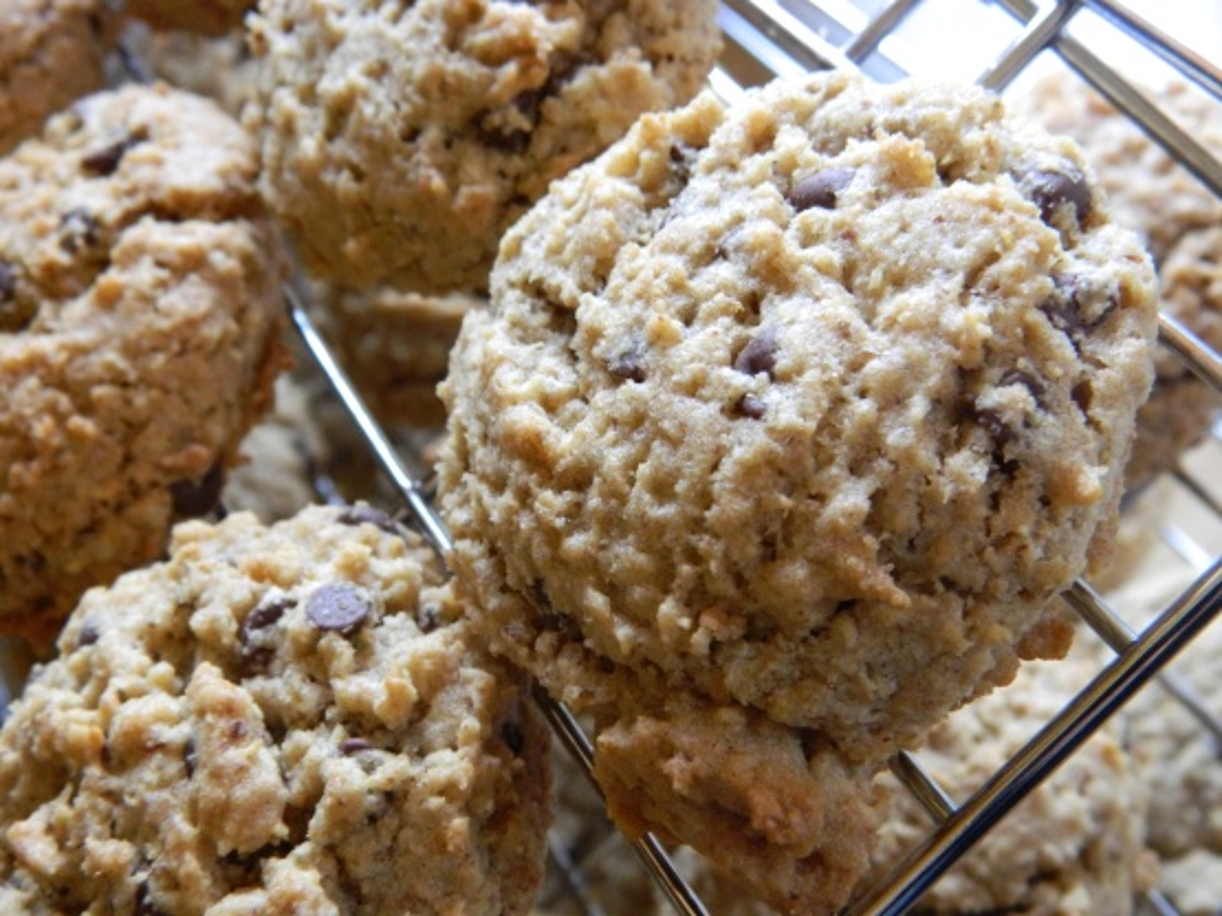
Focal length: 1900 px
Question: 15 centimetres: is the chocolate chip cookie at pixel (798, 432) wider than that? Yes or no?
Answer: no

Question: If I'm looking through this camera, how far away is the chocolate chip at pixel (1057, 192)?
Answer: Estimated at 17.7 centimetres.

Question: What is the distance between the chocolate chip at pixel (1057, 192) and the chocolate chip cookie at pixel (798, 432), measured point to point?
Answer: About 3.5 centimetres.

